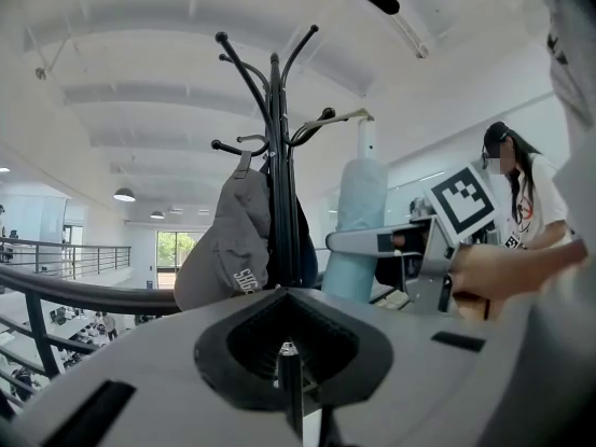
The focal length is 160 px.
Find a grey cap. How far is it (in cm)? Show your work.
Pixel: (227, 263)
Endpoints: (207, 232), (267, 263)
Apparent span = √((267 − 207)² + (263 − 232)²) = 68 px
Actual span ≈ 9.3 cm
Depth = focal length × actual span / apparent span = 160 × 9.3 / 68 = 21.9 cm
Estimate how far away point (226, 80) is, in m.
2.396
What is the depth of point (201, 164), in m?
4.586
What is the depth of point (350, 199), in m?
0.208
